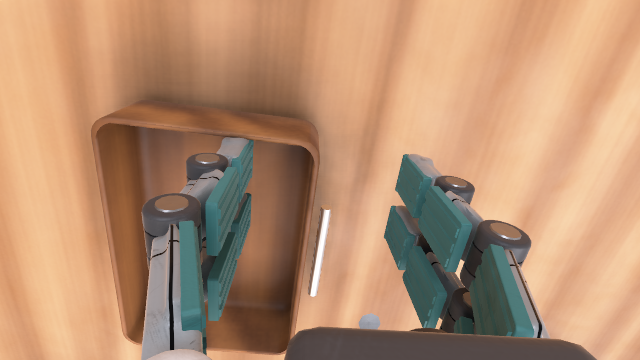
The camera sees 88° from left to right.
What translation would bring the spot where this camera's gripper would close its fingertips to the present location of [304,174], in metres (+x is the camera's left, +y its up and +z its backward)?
(0.011, 0.016, -0.044)

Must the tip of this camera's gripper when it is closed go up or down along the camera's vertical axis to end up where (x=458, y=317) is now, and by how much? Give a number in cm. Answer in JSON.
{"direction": "down", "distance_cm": 3.2}

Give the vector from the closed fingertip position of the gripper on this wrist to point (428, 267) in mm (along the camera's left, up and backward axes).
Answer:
(-39, -20, 22)

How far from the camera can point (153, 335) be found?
61 mm

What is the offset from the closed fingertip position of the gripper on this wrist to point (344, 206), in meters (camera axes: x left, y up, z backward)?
(-0.013, -0.004, -0.061)

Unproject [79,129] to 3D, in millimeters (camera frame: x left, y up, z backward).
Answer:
(133, 28, -185)

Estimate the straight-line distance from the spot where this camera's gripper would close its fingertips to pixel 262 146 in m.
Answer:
0.060

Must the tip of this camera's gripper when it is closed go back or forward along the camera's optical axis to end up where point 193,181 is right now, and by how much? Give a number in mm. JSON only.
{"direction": "back", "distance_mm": 33}

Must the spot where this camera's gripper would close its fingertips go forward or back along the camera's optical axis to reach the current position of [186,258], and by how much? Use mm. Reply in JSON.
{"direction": "back", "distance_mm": 75}

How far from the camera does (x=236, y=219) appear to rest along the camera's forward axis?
14.1 cm

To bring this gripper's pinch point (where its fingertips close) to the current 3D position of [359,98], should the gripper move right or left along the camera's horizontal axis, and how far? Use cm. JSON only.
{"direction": "right", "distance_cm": 1.9}

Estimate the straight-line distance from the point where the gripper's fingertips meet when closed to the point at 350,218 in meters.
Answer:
0.068

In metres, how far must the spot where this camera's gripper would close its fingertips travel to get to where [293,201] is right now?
0.056

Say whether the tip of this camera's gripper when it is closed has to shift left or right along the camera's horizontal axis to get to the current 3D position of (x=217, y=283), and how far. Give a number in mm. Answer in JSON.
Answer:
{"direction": "left", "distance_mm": 36}

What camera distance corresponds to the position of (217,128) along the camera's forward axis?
146 mm

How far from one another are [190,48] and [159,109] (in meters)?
0.036

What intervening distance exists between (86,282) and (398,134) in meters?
0.231

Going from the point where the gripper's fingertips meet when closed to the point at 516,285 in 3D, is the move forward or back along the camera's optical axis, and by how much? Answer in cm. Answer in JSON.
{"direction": "back", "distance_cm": 7.0}

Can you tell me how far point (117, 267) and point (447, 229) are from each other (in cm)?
16.4

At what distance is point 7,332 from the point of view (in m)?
0.249
